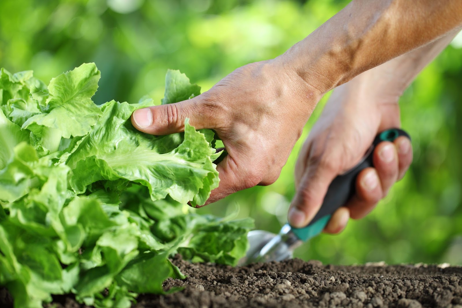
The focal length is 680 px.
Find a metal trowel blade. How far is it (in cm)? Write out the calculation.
Location: (261, 243)
Opposite edges: (248, 248), (290, 247)
Apparent size = √((290 − 248)² + (248 − 247)²) = 42 px
Physical size ≈ 3.7 cm
Distance from the camera = focal length × physical size ÷ apparent size = 680 × 3.7 ÷ 42 = 59.9 cm
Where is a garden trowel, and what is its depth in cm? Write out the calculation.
Location: (329, 204)
Opposite edges: (240, 264), (404, 131)
Apparent size = √((404 − 240)² + (264 − 131)²) = 211 px
Physical size ≈ 19.8 cm
Distance from the camera = focal length × physical size ÷ apparent size = 680 × 19.8 ÷ 211 = 63.8 cm
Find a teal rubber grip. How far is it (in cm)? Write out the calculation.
Location: (343, 188)
Opposite edges: (300, 239), (395, 128)
Apparent size = √((395 − 300)² + (239 − 128)²) = 146 px
Physical size ≈ 14.0 cm
Distance from the camera = focal length × physical size ÷ apparent size = 680 × 14.0 ÷ 146 = 65.2 cm
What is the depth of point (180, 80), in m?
0.51
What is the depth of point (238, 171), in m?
0.49
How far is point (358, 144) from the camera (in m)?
0.66
